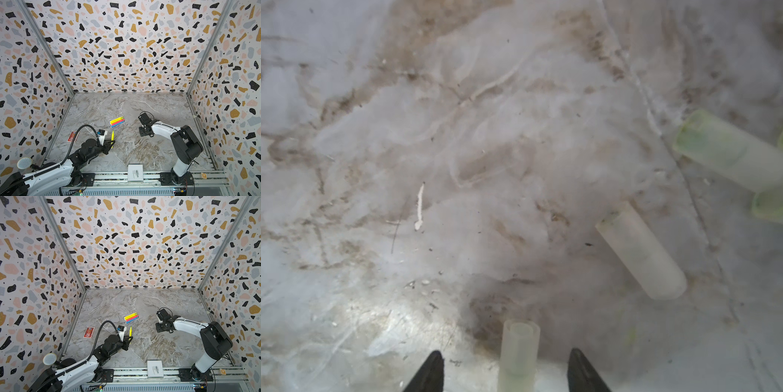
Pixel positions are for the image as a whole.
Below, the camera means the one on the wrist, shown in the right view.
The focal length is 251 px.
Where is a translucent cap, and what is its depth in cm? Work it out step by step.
Position in the image: (517, 374)
Opposite edges: (498, 372), (535, 375)
Size in pixels = √((535 - 498)² + (375 - 372)²) = 37 px
True size ≈ 1.6 cm
Depth = focal length · true size / size in pixels = 251 · 1.6 / 37 = 10.9 cm
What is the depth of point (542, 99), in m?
0.103
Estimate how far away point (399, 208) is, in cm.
10.9
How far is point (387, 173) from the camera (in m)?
0.108
